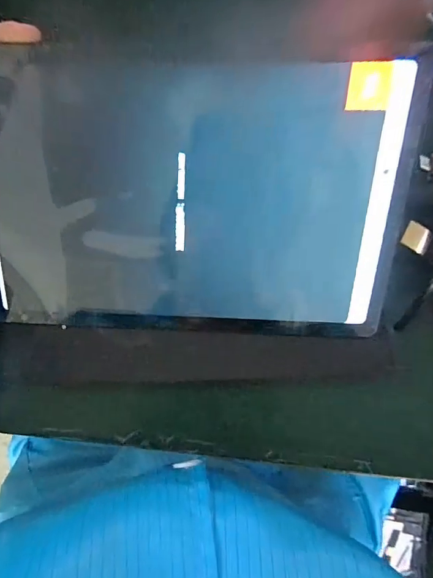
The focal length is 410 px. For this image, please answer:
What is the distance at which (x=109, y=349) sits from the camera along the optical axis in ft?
0.842

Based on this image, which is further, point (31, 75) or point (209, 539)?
point (209, 539)

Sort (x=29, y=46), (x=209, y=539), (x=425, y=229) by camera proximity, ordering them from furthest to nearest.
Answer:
(x=425, y=229)
(x=209, y=539)
(x=29, y=46)

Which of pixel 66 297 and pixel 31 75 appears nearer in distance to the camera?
pixel 31 75

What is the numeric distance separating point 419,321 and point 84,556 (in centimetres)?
25.1

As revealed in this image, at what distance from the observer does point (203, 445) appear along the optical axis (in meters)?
0.271

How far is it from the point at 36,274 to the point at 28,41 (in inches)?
4.72

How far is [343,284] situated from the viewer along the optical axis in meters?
0.249

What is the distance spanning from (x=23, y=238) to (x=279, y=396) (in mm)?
195

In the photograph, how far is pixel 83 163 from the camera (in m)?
0.223

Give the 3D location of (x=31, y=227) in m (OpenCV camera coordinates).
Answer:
(-0.109, -0.036, 0.234)

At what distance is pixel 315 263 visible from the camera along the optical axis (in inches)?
9.79

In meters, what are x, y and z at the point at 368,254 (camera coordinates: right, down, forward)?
(0.085, -0.018, 0.243)

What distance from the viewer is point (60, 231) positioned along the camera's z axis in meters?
0.234

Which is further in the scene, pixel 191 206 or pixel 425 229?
pixel 425 229

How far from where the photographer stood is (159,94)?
0.699 ft

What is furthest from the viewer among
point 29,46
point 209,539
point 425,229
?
point 425,229

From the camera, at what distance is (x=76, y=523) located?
0.226m

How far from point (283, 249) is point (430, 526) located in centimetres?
81.7

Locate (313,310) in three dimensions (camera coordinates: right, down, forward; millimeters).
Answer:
(58, 14, 257)

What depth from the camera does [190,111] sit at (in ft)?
0.712

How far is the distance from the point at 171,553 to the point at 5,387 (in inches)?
5.98

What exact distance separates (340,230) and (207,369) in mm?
119
